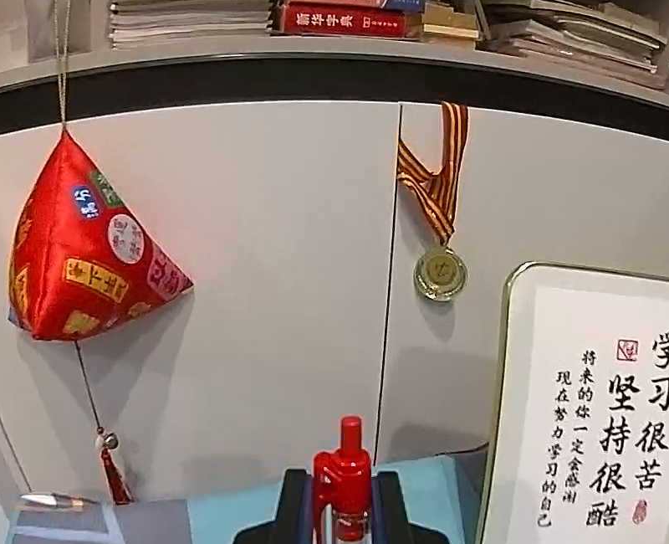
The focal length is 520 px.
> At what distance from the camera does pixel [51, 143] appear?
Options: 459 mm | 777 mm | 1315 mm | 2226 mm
459 mm
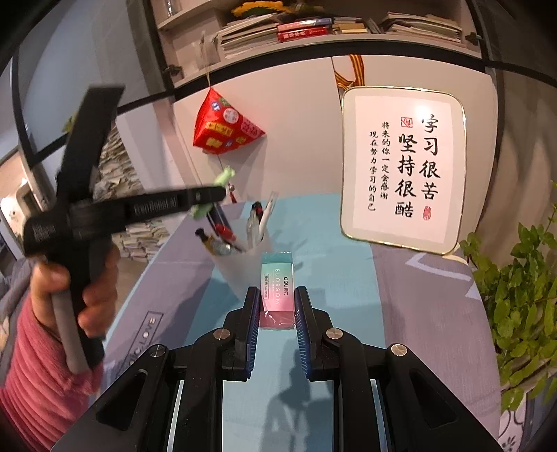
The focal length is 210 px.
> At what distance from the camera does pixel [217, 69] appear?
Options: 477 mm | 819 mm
477 mm
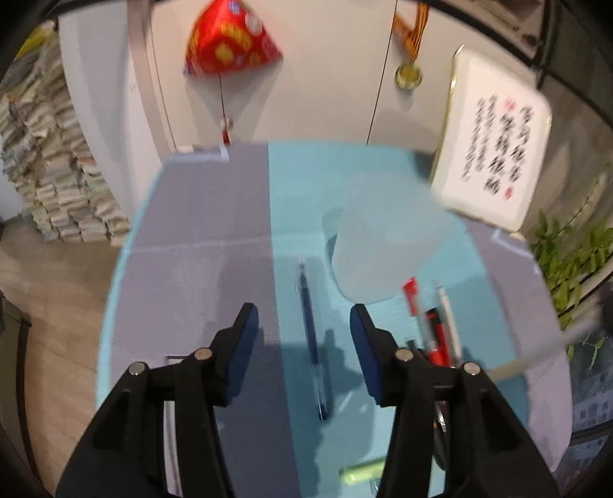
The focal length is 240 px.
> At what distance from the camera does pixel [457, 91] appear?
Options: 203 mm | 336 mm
203 mm
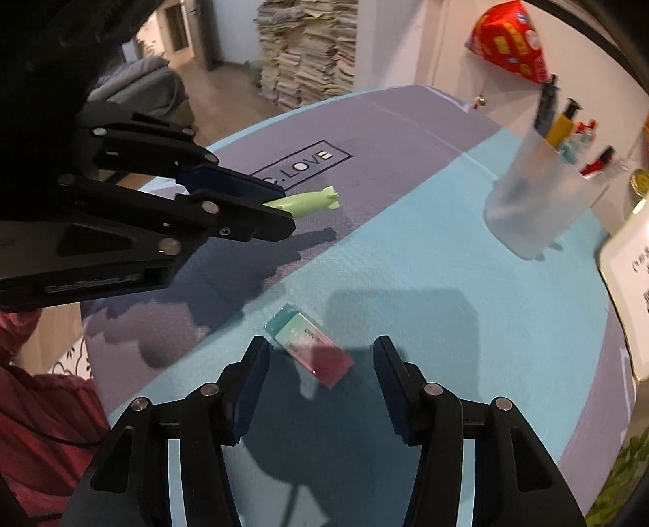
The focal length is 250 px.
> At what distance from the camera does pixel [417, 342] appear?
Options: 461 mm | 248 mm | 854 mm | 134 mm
134 mm
